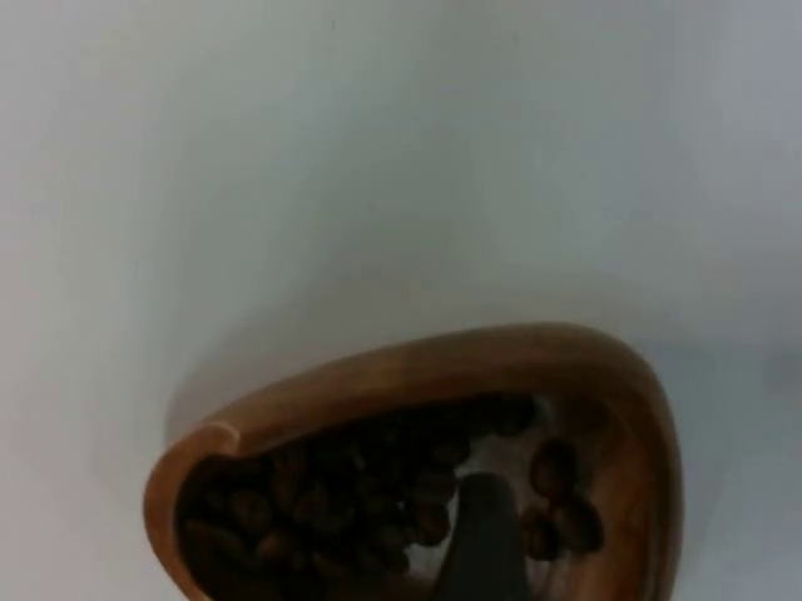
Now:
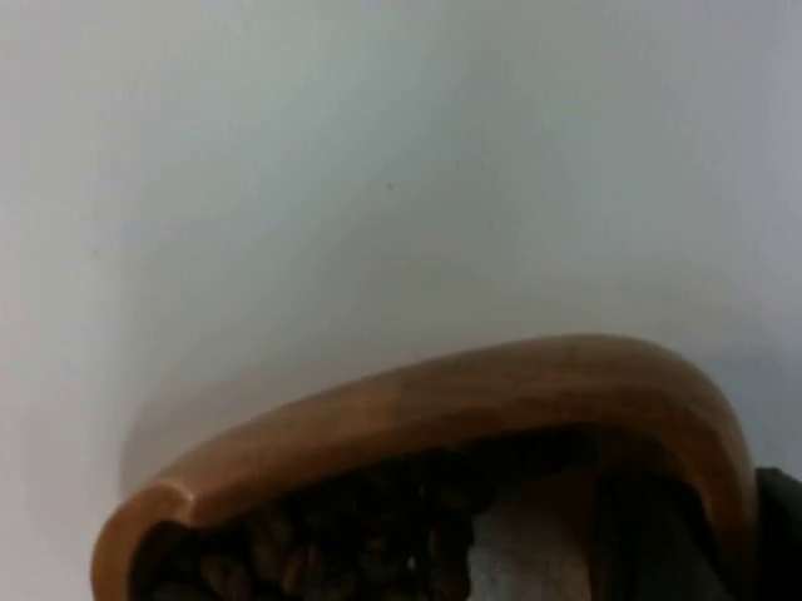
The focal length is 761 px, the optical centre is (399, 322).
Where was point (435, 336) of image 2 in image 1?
[410, 322]
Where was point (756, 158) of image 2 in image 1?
[662, 178]
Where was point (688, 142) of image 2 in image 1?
[608, 166]
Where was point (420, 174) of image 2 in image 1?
[396, 193]
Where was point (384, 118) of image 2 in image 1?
[367, 148]
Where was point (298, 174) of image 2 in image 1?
[299, 193]
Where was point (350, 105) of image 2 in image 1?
[340, 139]
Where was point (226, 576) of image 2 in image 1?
[243, 511]
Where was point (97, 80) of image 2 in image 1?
[140, 121]
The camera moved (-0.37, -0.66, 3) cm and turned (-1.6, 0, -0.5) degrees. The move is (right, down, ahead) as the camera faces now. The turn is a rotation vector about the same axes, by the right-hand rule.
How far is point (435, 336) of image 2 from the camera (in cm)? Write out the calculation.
Same point in image 1: (410, 322)
Lens distortion: small
Corrected for the turn = (410, 322) rotated by (1.6, 0, 0.5) degrees = (410, 301)
Disparity in y = 301 - 336 = -35 px
Pixels from centre = 301 - 322 = -21 px
Depth = (focal length · move down - pixels from centre · move ahead) / disparity = (761 · (-0.66) - (-21) · 3) / (-35) = (-502.26 - (-63)) / (-35) = -439.26 / (-35) = 12.6 cm
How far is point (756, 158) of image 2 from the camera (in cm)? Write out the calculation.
Same point in image 1: (662, 178)
Lens distortion: small
Corrected for the turn = (662, 178) rotated by (1.6, 0, 0.5) degrees = (665, 158)
Disparity in x = 665 - 756 = -91 px
Pixels from centre = 665 - 399 = 266 px
Depth = (focal length · move right - pixels from centre · move ahead) / disparity = (761 · (-0.37) - 266 · 3) / (-91) = (-281.57 - 798) / (-91) = -1079.57 / (-91) = 11.9 cm
